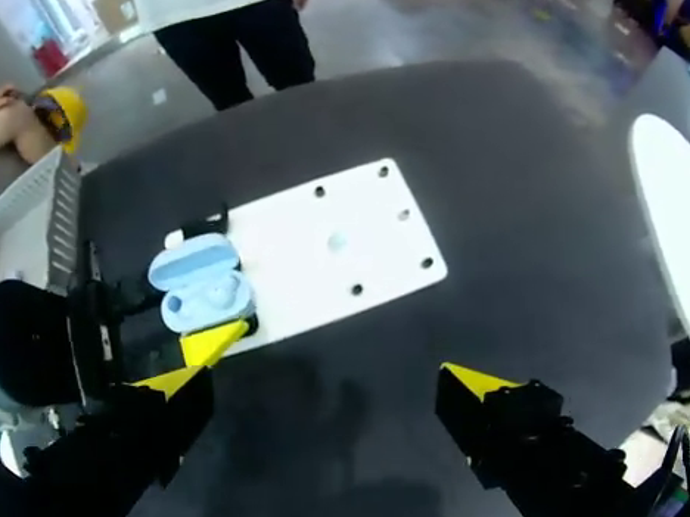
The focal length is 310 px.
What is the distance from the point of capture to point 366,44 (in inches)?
57.33

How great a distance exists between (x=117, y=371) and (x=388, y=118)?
1.364 ft

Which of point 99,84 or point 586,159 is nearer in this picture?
point 586,159

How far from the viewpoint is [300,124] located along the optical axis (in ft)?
1.304

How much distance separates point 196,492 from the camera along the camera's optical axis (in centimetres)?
24.8

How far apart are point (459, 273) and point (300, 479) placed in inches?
11.02

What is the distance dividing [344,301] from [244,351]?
0.118m

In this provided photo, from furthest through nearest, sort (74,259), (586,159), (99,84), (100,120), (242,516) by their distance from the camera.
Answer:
1. (99,84)
2. (100,120)
3. (586,159)
4. (74,259)
5. (242,516)

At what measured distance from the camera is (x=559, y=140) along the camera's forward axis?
0.387 meters

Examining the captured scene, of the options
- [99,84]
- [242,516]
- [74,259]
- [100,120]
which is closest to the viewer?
[242,516]

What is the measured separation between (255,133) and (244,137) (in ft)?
0.057

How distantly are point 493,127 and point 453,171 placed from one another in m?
0.117

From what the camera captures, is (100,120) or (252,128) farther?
(100,120)

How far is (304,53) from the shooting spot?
2.240 ft

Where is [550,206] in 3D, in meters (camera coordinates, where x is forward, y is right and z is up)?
(0.352, 0.278, 0.070)

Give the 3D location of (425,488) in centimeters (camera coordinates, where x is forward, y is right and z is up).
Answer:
(25.5, 8.6, -24.2)

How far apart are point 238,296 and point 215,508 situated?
292 mm

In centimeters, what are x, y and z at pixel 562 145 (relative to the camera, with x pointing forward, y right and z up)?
(38.4, 34.6, 18.1)

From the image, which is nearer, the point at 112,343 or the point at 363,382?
the point at 112,343

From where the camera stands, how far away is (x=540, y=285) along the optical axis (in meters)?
0.321

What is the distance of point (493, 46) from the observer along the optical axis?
1.423 meters

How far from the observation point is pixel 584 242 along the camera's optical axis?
33.5cm

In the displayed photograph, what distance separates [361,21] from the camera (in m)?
1.555
